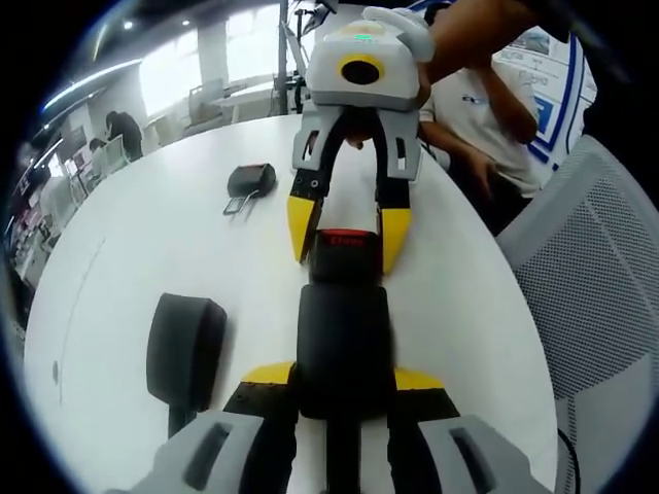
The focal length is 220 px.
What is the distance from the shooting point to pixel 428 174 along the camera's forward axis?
0.921ft

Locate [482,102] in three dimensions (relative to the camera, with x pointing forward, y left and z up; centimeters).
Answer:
(46.2, -48.7, 54.9)

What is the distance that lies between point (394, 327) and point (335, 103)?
0.561 feet

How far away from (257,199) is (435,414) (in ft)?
0.817

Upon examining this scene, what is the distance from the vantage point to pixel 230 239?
0.625 ft

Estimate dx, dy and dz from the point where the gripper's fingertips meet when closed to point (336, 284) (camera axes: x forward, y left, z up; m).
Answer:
(0.018, 0.005, 0.046)

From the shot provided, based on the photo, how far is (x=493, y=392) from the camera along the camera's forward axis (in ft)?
0.347

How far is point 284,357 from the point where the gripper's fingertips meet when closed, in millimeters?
40

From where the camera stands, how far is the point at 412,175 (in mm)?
144

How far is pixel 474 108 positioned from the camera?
494mm

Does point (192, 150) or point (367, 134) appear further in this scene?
point (192, 150)

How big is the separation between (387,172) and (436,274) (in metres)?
0.091

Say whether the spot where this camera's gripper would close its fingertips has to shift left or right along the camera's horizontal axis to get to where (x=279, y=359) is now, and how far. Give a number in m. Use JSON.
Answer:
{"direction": "left", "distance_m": 0.041}

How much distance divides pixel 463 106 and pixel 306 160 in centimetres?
74.3

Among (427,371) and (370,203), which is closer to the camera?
(427,371)

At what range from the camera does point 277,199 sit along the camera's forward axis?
23.0 cm

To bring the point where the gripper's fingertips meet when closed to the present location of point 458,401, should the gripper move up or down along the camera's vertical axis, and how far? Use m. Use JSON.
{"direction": "down", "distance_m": 0.032}

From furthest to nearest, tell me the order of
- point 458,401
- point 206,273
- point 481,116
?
point 481,116
point 206,273
point 458,401

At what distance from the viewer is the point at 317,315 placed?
0.370ft

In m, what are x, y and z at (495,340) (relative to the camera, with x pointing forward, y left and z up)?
(0.131, -0.123, -0.060)

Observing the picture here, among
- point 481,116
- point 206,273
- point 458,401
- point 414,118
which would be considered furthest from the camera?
point 481,116

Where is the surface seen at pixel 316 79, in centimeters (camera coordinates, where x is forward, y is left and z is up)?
(11.0, 1.6, 12.8)

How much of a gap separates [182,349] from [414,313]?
157 millimetres

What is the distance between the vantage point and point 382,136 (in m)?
0.146

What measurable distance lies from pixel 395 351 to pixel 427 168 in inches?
11.10

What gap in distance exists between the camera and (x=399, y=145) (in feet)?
0.472

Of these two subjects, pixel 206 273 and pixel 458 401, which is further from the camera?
pixel 206 273
